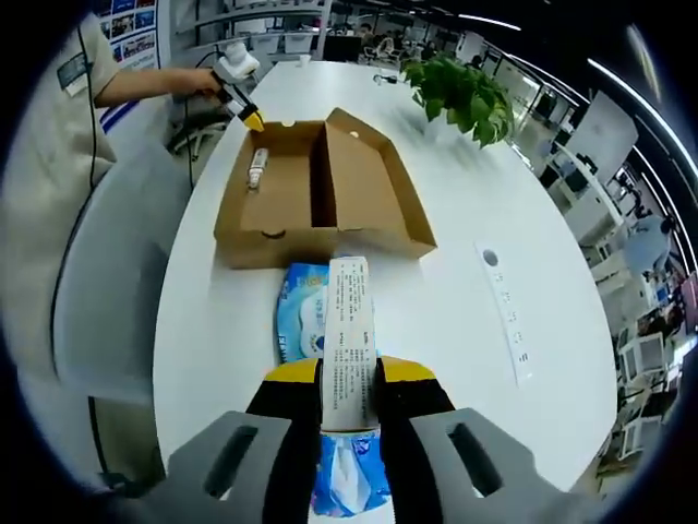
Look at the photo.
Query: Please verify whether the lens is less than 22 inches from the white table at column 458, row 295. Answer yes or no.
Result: yes
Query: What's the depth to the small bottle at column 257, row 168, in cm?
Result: around 39.3 centimeters
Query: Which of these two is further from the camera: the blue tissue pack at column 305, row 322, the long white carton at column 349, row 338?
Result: the blue tissue pack
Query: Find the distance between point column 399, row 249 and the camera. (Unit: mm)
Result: around 317 millimeters
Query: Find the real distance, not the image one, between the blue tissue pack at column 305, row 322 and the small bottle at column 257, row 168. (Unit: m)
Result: around 0.310 meters
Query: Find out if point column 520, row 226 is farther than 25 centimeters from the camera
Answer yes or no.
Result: yes
